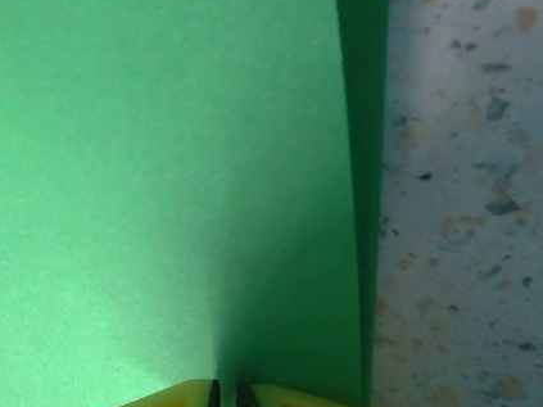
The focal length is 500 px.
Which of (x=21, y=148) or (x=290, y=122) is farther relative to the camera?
(x=21, y=148)

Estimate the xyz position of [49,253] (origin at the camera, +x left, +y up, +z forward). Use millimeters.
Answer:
(44, -10, 95)

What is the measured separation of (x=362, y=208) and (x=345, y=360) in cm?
2.5

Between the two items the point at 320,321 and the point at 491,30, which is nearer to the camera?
the point at 491,30

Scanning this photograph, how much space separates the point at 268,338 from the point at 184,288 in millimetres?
17

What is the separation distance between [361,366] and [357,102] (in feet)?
0.130

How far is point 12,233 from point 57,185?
0.019 meters

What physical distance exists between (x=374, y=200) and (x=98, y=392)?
3.00 inches

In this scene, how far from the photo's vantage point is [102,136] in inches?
3.14

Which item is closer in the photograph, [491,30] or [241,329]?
[491,30]

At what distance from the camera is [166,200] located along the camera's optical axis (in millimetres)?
79

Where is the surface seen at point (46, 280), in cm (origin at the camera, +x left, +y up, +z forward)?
(4.6, -1.6, 9.8)

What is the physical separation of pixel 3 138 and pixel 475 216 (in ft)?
0.260

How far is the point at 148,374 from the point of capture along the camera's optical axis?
0.097m

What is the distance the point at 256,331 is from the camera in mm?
82

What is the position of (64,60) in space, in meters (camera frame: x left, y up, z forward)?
(0.033, 0.022, 0.077)

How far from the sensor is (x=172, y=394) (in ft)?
0.262

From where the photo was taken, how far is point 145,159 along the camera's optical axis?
0.256 feet

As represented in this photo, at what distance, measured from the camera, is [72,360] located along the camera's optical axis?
0.343ft

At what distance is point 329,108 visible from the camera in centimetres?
6.4

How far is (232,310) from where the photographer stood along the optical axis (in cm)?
8.2
